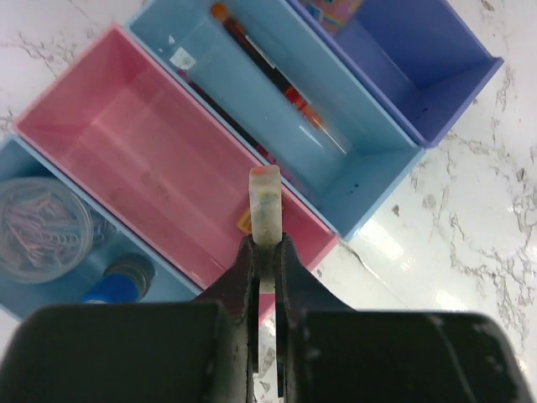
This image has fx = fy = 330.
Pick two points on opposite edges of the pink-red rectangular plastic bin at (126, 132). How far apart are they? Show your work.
True span ≈ 7.3 cm
Edge pixels: (108, 209), (204, 109)
Apparent span = sqrt((204 - 108)^2 + (209 - 109)^2) = 139 px
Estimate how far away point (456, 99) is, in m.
0.21
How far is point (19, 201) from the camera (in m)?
0.19
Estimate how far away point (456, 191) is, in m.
0.29
